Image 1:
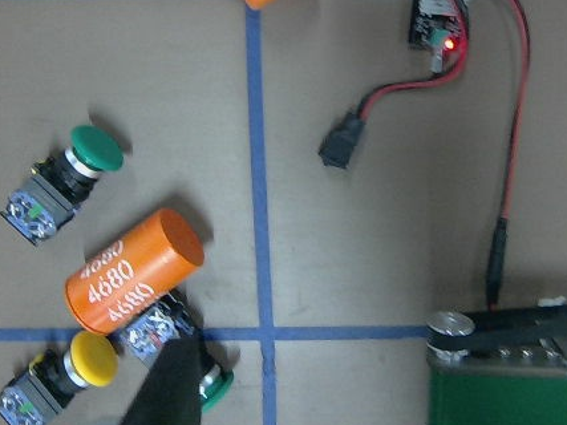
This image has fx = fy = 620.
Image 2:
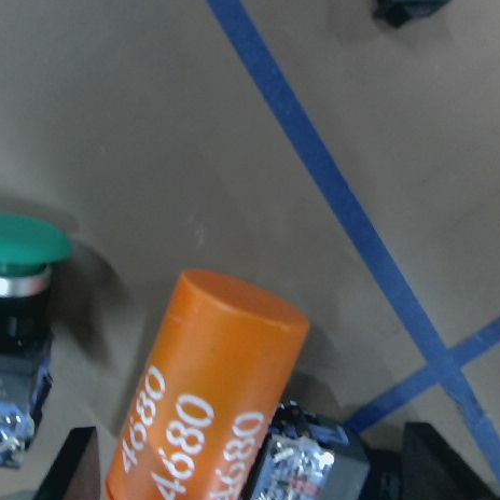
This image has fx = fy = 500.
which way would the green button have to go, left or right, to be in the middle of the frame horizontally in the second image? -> Right.
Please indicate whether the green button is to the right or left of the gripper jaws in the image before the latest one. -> Left.
